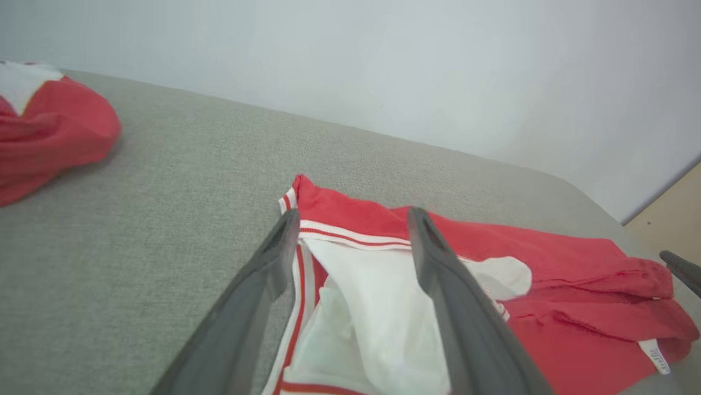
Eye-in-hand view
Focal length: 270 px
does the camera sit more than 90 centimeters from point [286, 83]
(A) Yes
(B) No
B
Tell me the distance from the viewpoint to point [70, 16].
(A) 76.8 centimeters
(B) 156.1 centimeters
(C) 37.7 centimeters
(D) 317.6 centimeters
C
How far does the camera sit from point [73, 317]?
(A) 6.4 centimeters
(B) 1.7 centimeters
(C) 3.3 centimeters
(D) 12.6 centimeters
D
